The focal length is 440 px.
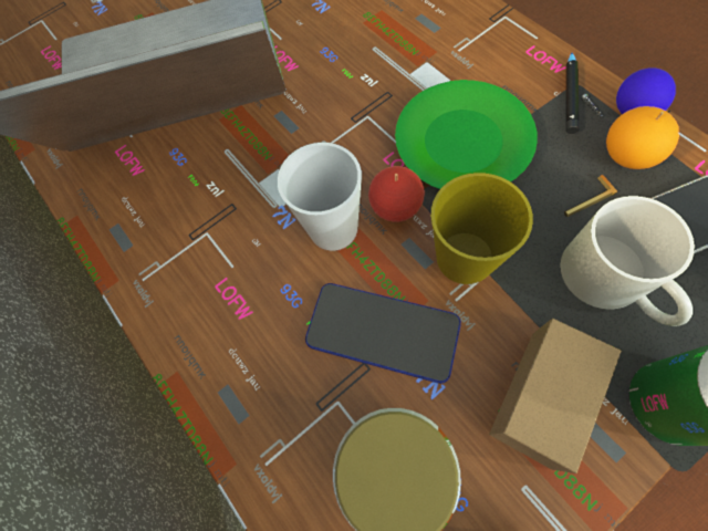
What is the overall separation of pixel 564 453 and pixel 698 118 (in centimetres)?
145.3

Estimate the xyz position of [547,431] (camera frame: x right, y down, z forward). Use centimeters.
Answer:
(15.5, 13.3, 35.2)

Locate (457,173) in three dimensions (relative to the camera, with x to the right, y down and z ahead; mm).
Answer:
(121, -108, 514)

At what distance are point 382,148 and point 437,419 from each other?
0.319 m

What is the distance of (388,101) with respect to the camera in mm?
570

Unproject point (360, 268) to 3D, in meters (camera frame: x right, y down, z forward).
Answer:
(0.007, 0.003, 0.486)

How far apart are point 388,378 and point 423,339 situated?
0.052 meters

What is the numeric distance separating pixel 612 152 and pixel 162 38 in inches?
24.18

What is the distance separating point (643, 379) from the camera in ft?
1.285

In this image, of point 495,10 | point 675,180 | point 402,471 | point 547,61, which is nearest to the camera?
point 402,471

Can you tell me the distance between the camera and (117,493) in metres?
0.435

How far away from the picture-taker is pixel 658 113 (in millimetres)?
456

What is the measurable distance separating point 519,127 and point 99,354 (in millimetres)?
630

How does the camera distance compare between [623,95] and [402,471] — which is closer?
[402,471]

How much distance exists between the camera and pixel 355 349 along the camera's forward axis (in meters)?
0.444

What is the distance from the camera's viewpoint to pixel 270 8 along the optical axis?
0.654m

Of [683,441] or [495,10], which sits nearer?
[683,441]

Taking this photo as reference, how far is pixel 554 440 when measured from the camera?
0.349 m

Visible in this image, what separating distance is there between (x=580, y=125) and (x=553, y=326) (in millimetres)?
284

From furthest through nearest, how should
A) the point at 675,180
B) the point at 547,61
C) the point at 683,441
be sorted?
the point at 547,61 → the point at 675,180 → the point at 683,441

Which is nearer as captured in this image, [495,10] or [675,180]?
[675,180]

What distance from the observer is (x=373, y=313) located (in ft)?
1.498

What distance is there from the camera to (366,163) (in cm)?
53.7
